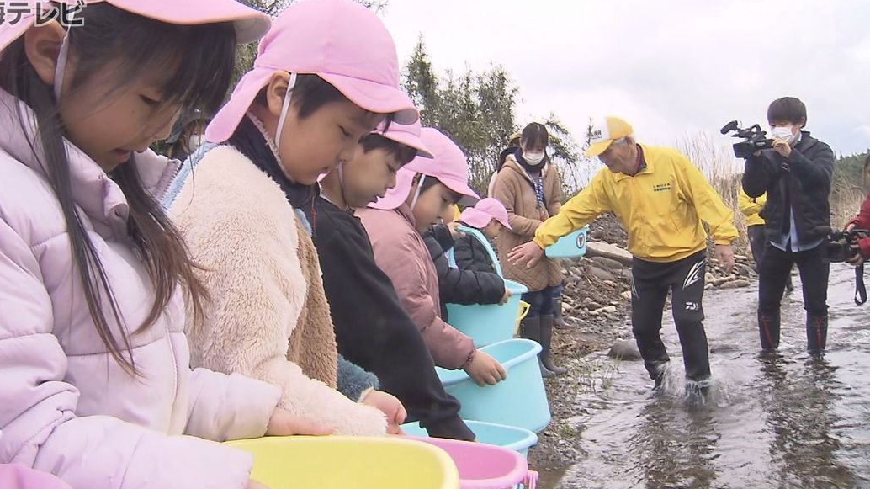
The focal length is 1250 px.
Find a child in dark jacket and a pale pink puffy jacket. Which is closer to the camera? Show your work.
Child in dark jacket: pixel (371, 288), depth ≈ 208.9 cm
Pale pink puffy jacket: pixel (61, 334), depth ≈ 140.8 cm
Depths: 140.8 < 208.9
Answer: pale pink puffy jacket
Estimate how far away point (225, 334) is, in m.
1.690
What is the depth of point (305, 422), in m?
1.651
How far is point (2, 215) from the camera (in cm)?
135.9
